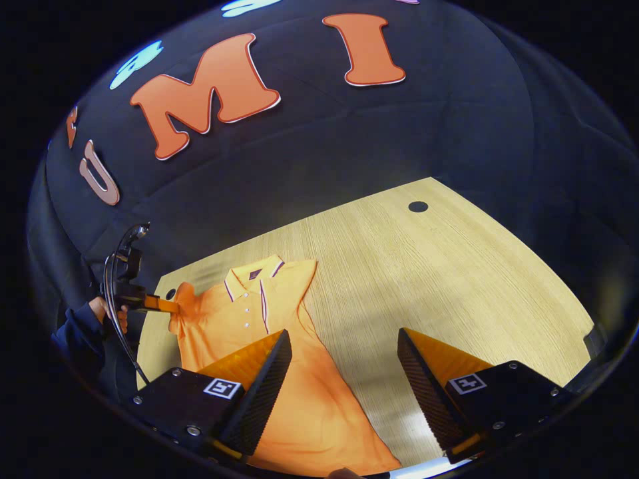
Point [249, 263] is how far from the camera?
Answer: Looks like 57.0 cm.
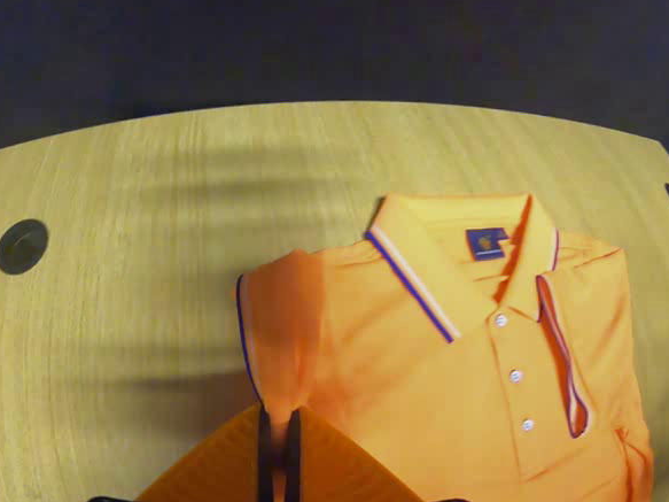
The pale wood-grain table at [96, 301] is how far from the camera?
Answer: Looks like 22.3 cm.
